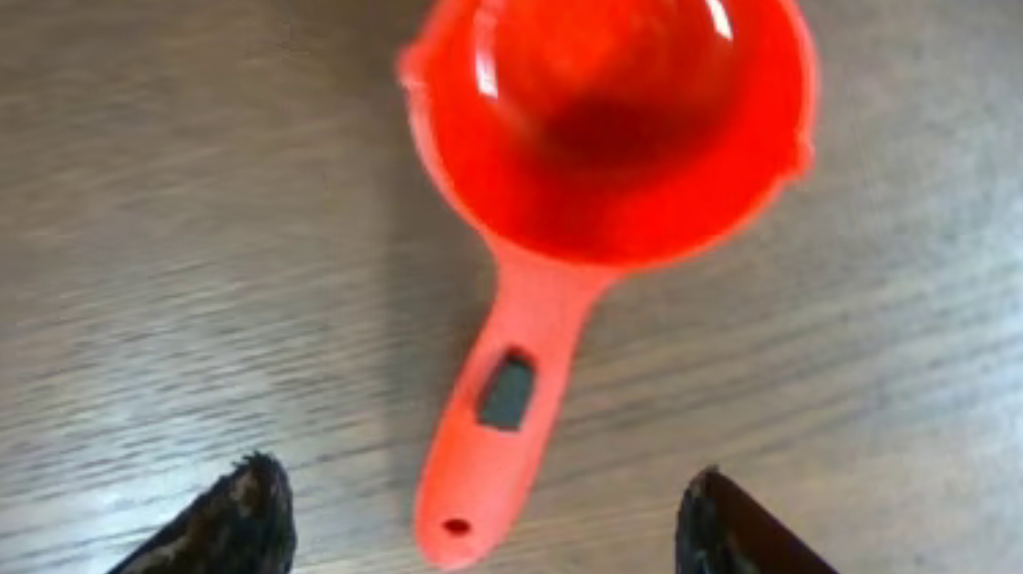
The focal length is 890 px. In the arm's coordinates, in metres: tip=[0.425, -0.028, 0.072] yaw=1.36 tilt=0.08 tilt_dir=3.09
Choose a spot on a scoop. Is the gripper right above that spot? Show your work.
Scoop: at (611, 83)
Going straight down, the gripper lands at: (498, 270)
Offset right in the picture ≈ 0.019 m
Offset up in the picture ≈ 0.029 m
Picture right, in the arm's axes = (cos(yaw), sin(yaw)) = (cos(1.36), sin(1.36)) = (0.209, 0.978)
Picture up, in the arm's axes = (-sin(yaw), cos(yaw)) = (-0.978, 0.209)
Move = offset right × picture right + offset up × picture up = 0.019 × (0.209, 0.978) + 0.029 × (-0.978, 0.209) = (-0.024, 0.025) m
Target = tip + move = (0.425, -0.028) + (-0.024, 0.025) = (0.401, -0.003) m
Distance to move = √((-0.024)² + 0.025²) = 0.035 m
Lined up (within 0.02 m)? 0.035 ≥ 0.02, so no
